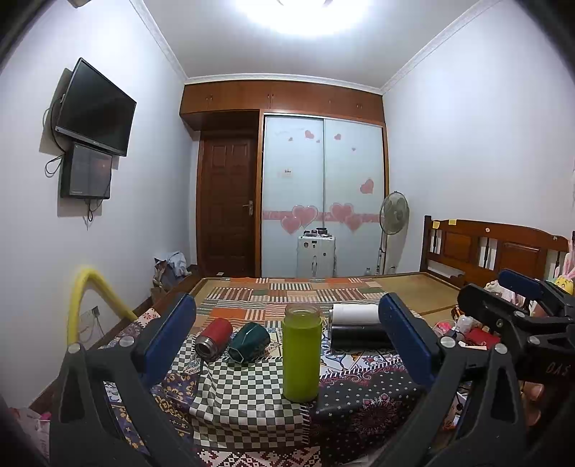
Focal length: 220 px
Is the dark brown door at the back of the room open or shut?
The dark brown door is shut.
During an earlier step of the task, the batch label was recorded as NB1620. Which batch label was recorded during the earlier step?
Batch label NB1620
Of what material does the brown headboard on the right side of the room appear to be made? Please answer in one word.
Wood
Tell me the distance from the viewpoint to the surface at (389, 117).
223.8 centimetres
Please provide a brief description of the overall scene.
The photo shows a brightly lit room with white walls, two screens mounted on the left wall, and a wardrobe decorated with pink hearts at the back. In the foreground, a red item, a dark green item and a tall light green cylinder rest on patterned fabric, with dark gripper fingers on either side. A fan stands near the right wall, and part of a person's hand is visible at the right edge.
How far from the camera would you say the surface at (288, 153) is?
233.6 centimetres
Need the camera-distance difference: the dark green cup located at (250, 342) minus the lime green cup located at (301, 354).
12.6 centimetres
